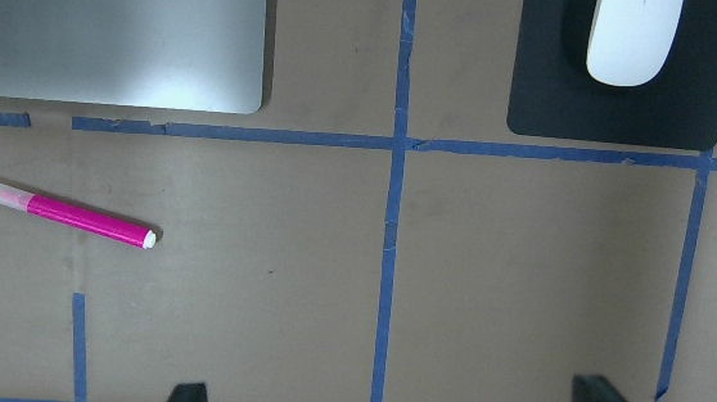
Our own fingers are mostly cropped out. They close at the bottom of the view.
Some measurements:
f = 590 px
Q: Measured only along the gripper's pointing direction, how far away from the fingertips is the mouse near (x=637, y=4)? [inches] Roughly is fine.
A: Still 11 inches.
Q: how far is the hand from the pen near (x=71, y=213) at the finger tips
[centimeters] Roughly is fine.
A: Around 37 centimeters to the pen near (x=71, y=213).
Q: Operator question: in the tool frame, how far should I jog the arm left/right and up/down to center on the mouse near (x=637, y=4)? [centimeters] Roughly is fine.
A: The gripper should go 19 centimeters right and 16 centimeters up.
